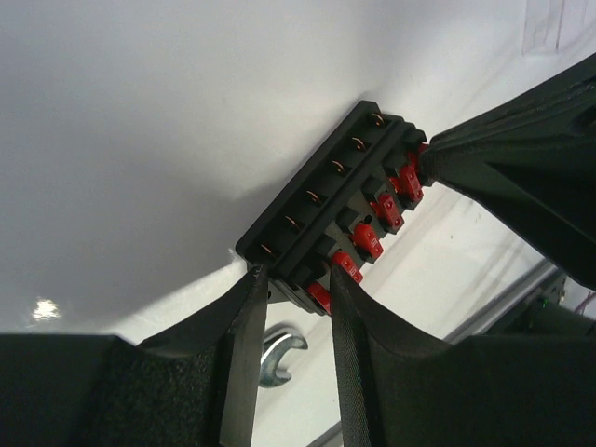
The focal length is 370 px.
Q1. Report the depth value at pixel [110, 209].
A: 120 millimetres
B: 61 millimetres
C: 16 millimetres
D: 31 millimetres
A1. A

Q2. Find the real distance, not the image one, between pixel [282, 53] and pixel [334, 380].
A: 376 millimetres
B: 203 millimetres
A2. B

Q3. How far apart are pixel [110, 209] and pixel [74, 273] in real space, point to point?
A: 24 millimetres
B: 40 millimetres
A3. A

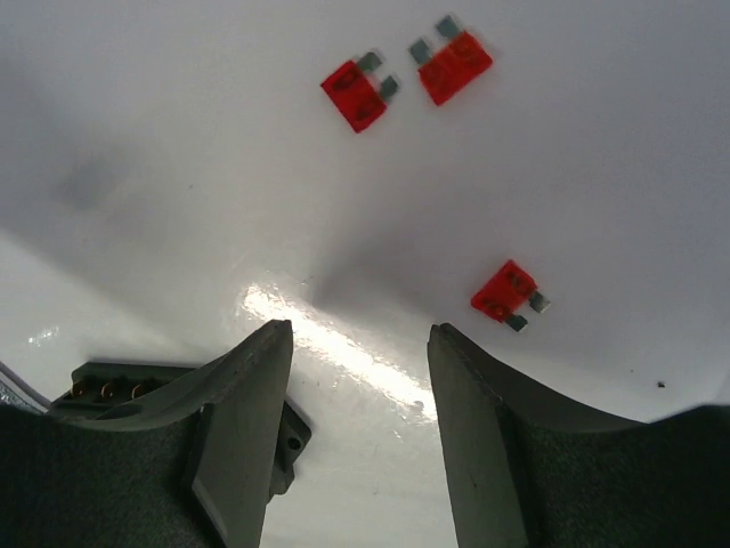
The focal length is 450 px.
Q4. Report the depth value at pixel [690, 396].
A: 35 millimetres
B: 70 millimetres
C: 141 millimetres
A4. C

Q5. Find the real distance, not the image one, between pixel [353, 513] and pixel [327, 160].
A: 144 millimetres
B: 33 millimetres
C: 69 millimetres
A5. A

Q6. How far apart are pixel [690, 396] and pixel [142, 70] in real space, point to point?
A: 209 millimetres
B: 95 millimetres
A6. A

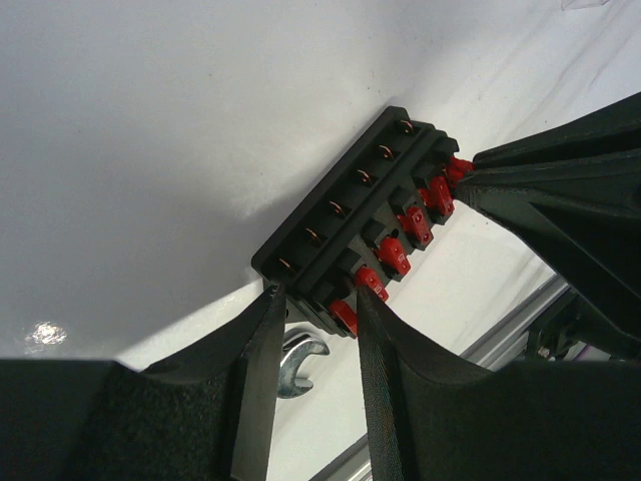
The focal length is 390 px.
Q7. Report the depth value at pixel [351, 49].
A: 245 millimetres
B: 149 millimetres
A7. B

Q8. Find the real distance, not the image one, between pixel [175, 199] and pixel [78, 308].
A: 44 millimetres
B: 25 millimetres
C: 80 millimetres
D: 145 millimetres
A8. A

Q9. How far apart are pixel [509, 203] and pixel [351, 49] in real space, point to point?
A: 82 millimetres
B: 128 millimetres
C: 52 millimetres
A9. A

